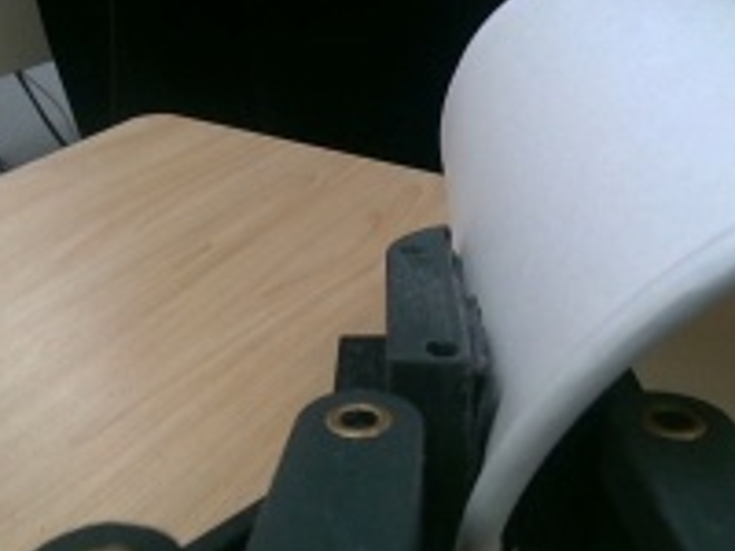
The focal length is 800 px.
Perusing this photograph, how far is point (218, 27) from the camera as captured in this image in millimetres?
1371

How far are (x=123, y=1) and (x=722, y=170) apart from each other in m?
1.43

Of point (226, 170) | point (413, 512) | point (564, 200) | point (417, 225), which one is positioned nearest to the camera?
point (413, 512)

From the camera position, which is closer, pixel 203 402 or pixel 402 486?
pixel 402 486

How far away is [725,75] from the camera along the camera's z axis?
8.1 cm

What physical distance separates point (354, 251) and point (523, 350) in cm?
34.2

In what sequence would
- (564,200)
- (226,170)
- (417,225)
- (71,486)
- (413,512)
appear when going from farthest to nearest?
(226,170)
(417,225)
(71,486)
(564,200)
(413,512)

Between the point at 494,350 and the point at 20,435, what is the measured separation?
0.27m

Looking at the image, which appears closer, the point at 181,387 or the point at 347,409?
the point at 347,409

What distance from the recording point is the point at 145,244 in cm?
43.2

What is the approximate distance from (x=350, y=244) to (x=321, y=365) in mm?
104

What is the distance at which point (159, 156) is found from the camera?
0.53 m

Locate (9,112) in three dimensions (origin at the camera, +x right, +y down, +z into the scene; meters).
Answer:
(-0.765, -0.350, 1.705)

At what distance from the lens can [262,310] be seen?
1.229 ft

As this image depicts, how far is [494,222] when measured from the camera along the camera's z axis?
0.337ft

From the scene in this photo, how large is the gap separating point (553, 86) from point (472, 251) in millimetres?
28

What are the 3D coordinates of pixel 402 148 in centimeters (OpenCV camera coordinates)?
(5.6, -20.2, 126.4)

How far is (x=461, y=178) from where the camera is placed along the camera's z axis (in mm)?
148

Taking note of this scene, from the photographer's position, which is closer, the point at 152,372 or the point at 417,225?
the point at 152,372

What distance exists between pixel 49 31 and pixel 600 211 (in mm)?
1487

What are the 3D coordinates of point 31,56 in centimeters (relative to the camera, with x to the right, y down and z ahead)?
(-67.5, -44.0, 159.6)

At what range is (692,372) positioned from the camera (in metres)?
0.16

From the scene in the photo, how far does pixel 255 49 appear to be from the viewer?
1.35 metres
